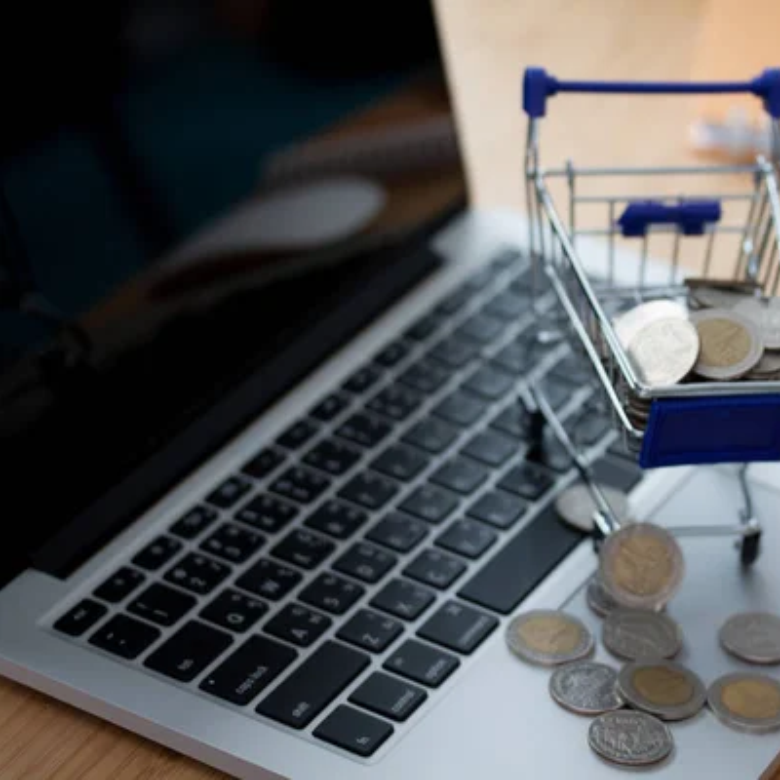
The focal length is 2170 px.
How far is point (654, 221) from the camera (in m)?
0.703
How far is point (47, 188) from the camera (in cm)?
68.1
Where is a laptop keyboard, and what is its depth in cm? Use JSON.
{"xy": [369, 533], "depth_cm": 70.4}
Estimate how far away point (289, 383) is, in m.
0.767
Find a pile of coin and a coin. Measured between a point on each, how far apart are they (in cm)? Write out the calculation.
Pile of coin: at (710, 338), depth: about 64.0 cm
Coin: at (662, 689), depth: about 64.7 cm
Difference across the image: about 10.5 cm
Depth difference = 64.7 - 64.0 = 0.7 cm
Total distance = sqrt(difference across the image^2 + depth difference^2) = sqrt(10.5^2 + 0.7^2) = 10.5 cm
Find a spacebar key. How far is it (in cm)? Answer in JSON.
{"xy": [521, 562], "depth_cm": 69.5}
